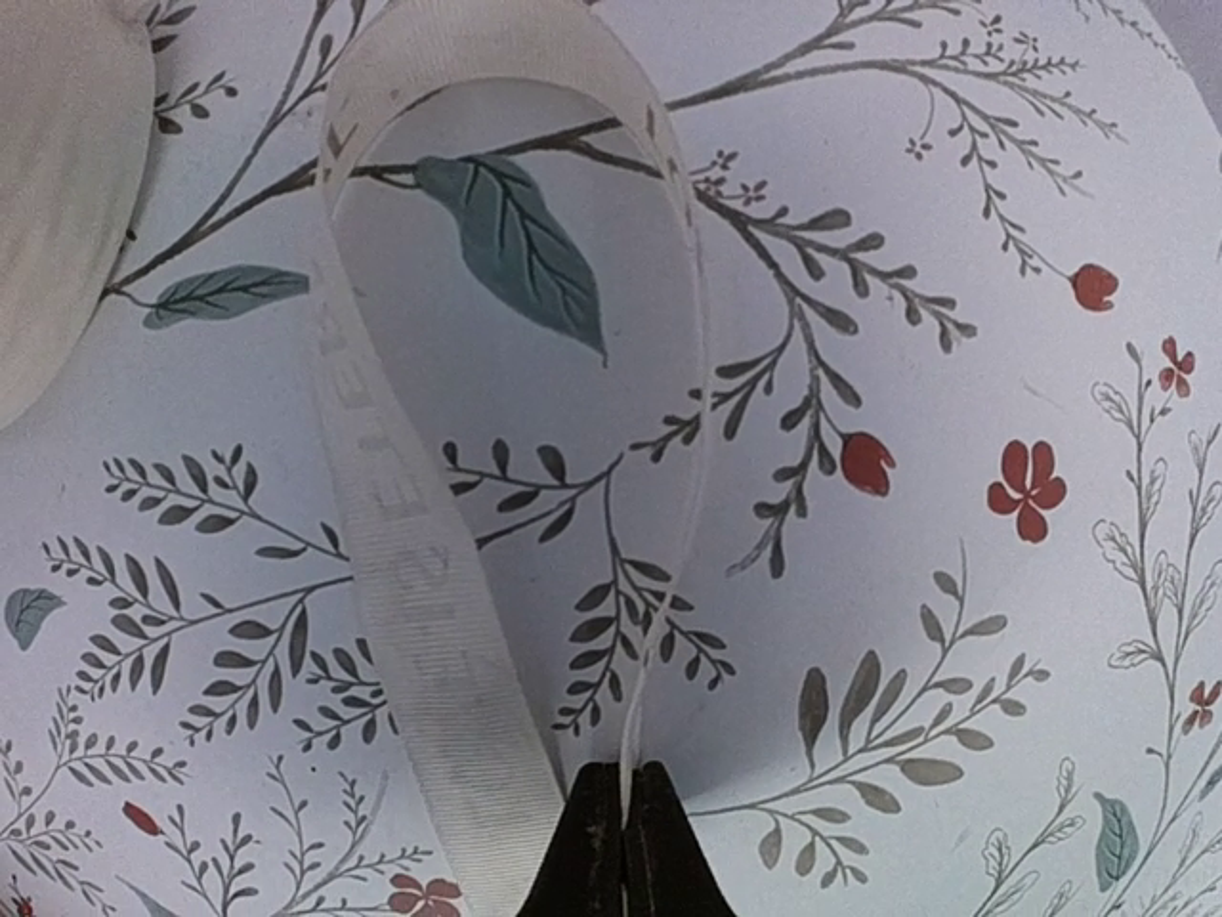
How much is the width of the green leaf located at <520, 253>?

14 millimeters

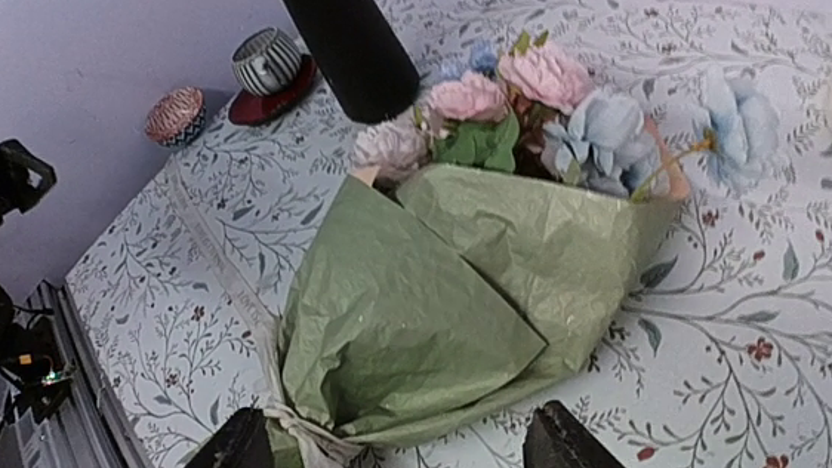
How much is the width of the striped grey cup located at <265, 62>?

99 millimeters

